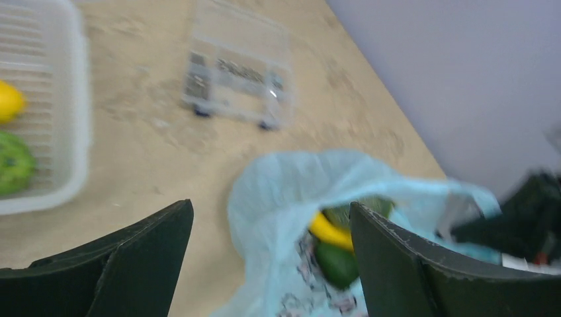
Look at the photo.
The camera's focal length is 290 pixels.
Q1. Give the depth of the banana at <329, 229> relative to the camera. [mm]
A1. 479 mm

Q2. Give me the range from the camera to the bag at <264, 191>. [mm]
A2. 412 mm

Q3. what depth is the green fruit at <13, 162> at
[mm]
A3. 294 mm

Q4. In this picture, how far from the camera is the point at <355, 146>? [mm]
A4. 637 mm

